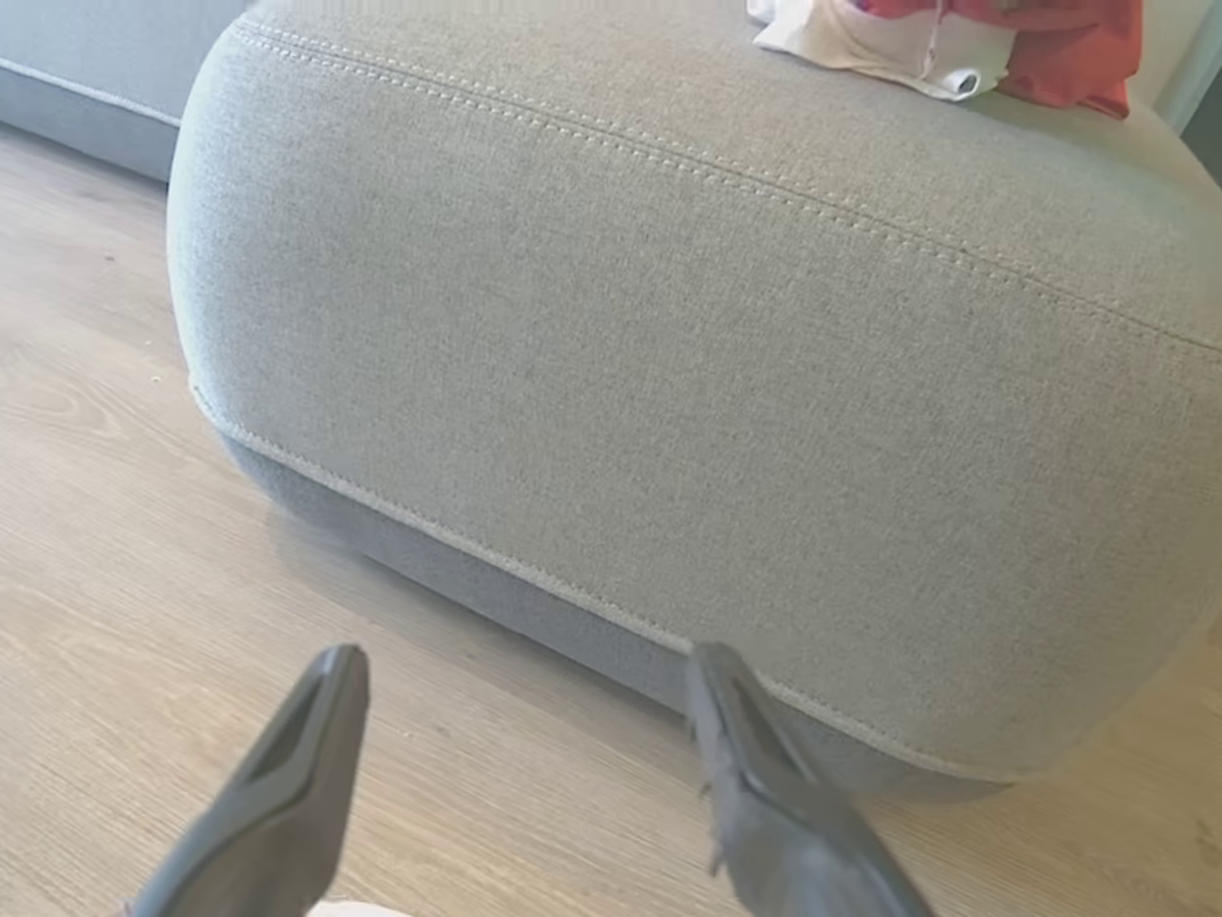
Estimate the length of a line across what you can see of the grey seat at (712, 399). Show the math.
Actual size: about 33.5 cm
Opposite edges: (642, 694), (795, 59)
Size in the image = sqrt((795 - 642)^2 + (694 - 59)^2) = 653 px
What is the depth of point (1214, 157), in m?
1.261
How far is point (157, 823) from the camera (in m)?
0.437
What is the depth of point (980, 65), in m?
0.354
